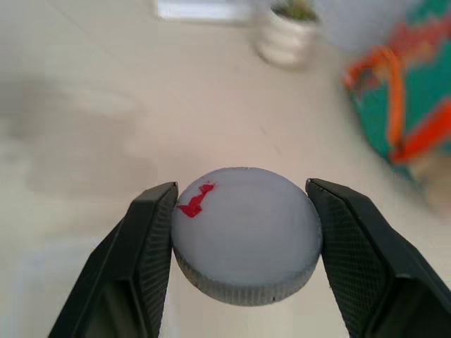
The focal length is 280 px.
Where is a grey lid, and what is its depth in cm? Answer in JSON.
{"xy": [244, 234], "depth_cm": 8.2}
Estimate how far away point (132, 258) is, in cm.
6.1
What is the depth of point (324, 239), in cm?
8.7
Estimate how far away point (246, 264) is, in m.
0.075
